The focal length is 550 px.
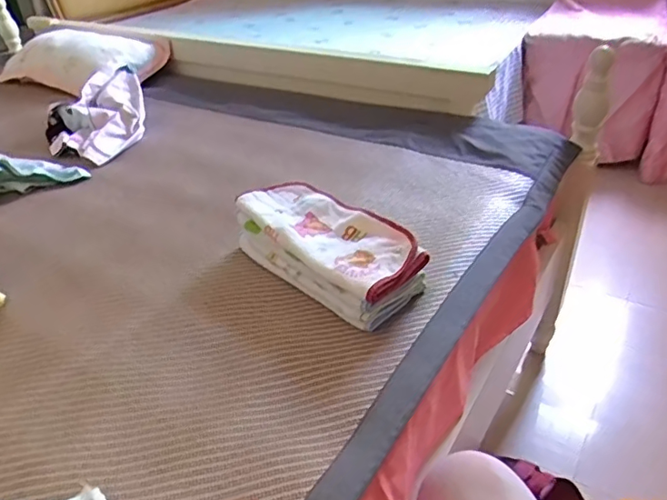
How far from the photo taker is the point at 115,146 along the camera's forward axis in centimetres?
104.0

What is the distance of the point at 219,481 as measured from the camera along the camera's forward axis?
1.618 ft

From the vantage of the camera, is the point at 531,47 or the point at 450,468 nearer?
the point at 450,468

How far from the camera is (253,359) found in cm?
60.7

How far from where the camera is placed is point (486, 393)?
1.422 m

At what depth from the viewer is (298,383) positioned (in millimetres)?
575

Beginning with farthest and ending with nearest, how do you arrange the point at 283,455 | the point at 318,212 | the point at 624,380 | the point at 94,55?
the point at 624,380 > the point at 94,55 > the point at 318,212 > the point at 283,455

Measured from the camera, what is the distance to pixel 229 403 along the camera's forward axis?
56.1cm

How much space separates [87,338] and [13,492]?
0.190 metres

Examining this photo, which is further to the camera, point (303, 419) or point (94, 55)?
point (94, 55)

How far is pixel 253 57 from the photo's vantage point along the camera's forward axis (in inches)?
50.62

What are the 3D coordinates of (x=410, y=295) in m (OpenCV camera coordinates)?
(0.092, 0.054, 0.661)

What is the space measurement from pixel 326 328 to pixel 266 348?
73 mm

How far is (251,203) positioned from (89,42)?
89.5 centimetres

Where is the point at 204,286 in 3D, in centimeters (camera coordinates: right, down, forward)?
(-16.7, 4.8, 71.4)

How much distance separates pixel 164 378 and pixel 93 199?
43.0cm

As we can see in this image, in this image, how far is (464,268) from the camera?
28.06 inches

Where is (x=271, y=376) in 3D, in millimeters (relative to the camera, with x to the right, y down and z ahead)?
(-66, 134, 584)

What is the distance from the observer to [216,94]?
1.382 m

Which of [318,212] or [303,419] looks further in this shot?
[318,212]

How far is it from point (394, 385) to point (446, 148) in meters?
0.546

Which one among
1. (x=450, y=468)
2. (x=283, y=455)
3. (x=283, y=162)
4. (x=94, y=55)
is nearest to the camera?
(x=283, y=455)

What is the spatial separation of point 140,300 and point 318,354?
0.251 m
